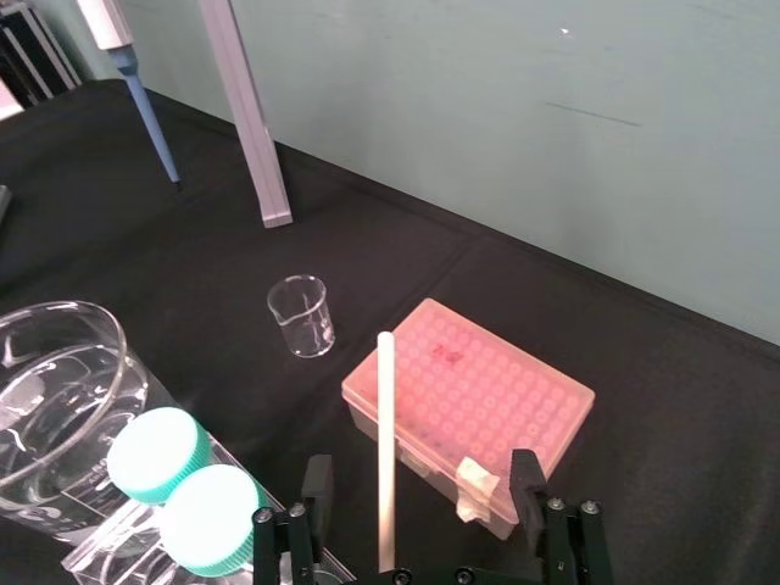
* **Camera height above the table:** 290 millimetres
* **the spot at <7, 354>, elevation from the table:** 105 millimetres
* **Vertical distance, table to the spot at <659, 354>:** 0 millimetres
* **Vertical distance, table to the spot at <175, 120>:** 0 millimetres
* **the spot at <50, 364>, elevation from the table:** 91 millimetres
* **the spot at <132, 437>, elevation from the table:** 125 millimetres
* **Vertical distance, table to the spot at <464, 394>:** 51 millimetres
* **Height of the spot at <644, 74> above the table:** 34 millimetres
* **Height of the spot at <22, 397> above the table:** 87 millimetres
